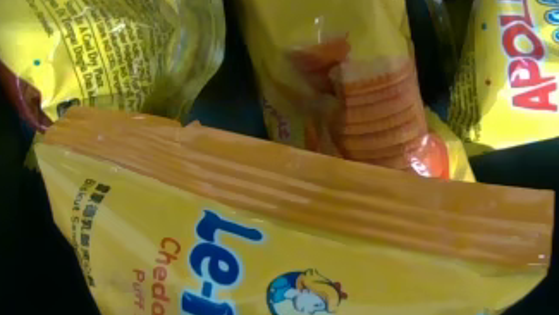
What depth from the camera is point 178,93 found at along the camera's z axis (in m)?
0.115

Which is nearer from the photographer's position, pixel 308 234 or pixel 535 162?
pixel 308 234

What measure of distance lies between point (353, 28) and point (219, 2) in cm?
3.0

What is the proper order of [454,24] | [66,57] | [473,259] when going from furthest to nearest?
[454,24], [66,57], [473,259]

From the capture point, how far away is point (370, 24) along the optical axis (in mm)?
104

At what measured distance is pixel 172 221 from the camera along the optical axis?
0.064 m

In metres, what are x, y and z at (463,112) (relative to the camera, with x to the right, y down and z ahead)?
(0.040, -0.010, 0.124)

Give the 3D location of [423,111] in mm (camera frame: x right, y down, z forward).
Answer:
(27, -9, 109)

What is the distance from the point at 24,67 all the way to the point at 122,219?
0.174 ft

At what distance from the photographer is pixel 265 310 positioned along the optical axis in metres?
0.063

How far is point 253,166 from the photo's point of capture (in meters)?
0.070

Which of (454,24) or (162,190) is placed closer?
(162,190)

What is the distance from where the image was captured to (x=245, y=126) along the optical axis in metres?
0.148

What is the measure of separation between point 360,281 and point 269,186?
0.60 inches

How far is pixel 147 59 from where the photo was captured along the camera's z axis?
0.109m

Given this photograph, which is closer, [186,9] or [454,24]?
[186,9]

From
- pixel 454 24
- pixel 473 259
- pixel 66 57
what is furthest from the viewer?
pixel 454 24

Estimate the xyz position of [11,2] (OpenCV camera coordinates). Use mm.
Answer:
(-51, -29, 101)

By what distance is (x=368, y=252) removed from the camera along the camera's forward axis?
62 mm

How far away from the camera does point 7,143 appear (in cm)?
13.0

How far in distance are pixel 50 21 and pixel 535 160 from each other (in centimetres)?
12.5
